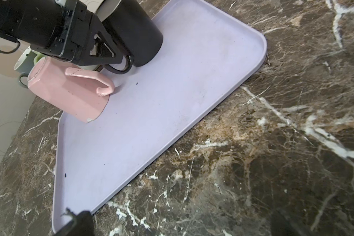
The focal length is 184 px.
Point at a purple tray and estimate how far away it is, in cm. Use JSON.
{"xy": [163, 122], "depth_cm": 25.7}
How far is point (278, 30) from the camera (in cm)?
22.5
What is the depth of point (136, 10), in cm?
29.5
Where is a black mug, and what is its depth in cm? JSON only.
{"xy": [131, 28], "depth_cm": 29.7}
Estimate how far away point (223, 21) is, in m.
0.279
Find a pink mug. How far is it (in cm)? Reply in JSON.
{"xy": [67, 94], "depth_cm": 30.8}
